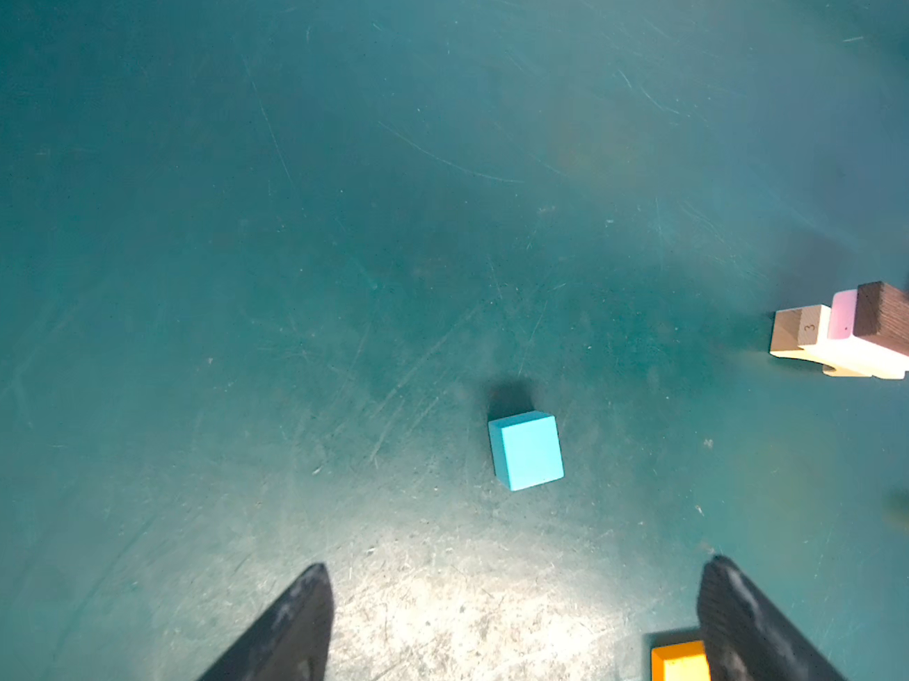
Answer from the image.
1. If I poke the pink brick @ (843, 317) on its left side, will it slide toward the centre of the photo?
No
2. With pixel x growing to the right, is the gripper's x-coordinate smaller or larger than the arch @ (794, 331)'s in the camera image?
Smaller
